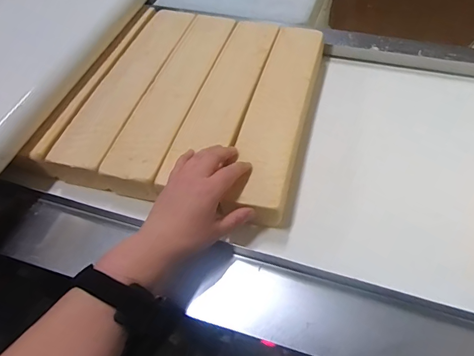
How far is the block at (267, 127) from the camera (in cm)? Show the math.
Opposite edges: (298, 27), (254, 223)
Actual size ≈ 29.7 cm
Size in pixels = √((298 - 254)² + (223 - 27)²) = 201 px
Focal length ≈ 380 px
Depth = focal length × actual size / size in pixels = 380 × 29.7 / 201 = 56.1 cm
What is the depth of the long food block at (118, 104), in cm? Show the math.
Opposite edges: (181, 11), (61, 178)
Actual size ≈ 32.5 cm
Size in pixels = √((181 - 61)² + (178 - 11)²) = 206 px
Depth = focal length × actual size / size in pixels = 380 × 32.5 / 206 = 60.0 cm
